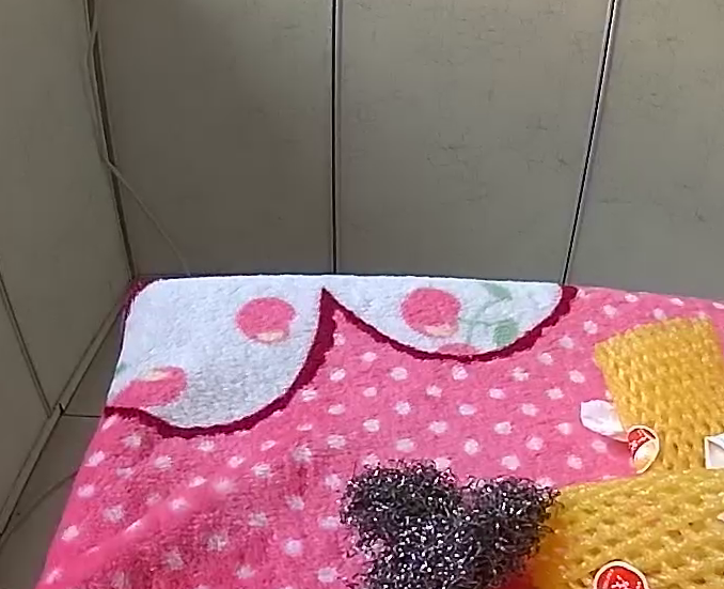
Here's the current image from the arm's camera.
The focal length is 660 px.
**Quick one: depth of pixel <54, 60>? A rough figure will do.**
Around 83 centimeters

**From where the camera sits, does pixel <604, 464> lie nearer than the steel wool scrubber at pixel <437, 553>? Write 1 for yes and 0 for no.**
0

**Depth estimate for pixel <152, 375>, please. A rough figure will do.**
Around 29 centimeters

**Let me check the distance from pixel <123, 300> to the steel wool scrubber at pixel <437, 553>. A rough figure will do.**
Around 108 centimeters

